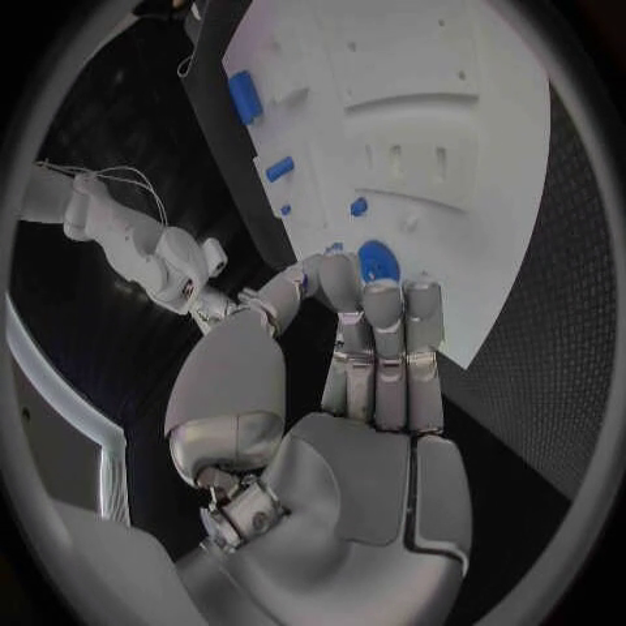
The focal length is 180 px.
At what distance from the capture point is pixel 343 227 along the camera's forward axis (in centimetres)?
22.8

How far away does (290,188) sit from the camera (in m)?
0.24

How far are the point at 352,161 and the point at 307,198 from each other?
0.09 metres

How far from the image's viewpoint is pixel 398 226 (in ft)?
0.53

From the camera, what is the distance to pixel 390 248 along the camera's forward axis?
18.7 centimetres

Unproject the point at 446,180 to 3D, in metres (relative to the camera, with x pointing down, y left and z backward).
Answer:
(-0.076, -0.092, -0.094)

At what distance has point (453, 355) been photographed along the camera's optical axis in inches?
7.54

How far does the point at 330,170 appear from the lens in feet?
0.59

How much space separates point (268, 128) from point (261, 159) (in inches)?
1.95

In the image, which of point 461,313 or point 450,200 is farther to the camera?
point 461,313

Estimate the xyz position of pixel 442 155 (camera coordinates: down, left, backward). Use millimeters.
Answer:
(-86, -86, -85)

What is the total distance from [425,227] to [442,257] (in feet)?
0.09

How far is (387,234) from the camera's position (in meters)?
0.18

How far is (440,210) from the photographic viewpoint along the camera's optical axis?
0.12 meters

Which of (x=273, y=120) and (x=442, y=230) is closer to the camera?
(x=442, y=230)

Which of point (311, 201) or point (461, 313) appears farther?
point (311, 201)

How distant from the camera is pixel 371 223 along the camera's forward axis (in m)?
0.19

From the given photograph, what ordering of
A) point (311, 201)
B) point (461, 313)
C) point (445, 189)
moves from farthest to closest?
point (311, 201) → point (461, 313) → point (445, 189)

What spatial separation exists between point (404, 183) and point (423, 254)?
63 millimetres

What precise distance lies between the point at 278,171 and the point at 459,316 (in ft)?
0.82

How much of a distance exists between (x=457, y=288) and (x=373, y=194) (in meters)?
0.11

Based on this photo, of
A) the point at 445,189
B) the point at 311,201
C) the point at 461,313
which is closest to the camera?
the point at 445,189

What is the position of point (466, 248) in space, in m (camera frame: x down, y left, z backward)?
(-0.044, -0.126, -0.115)
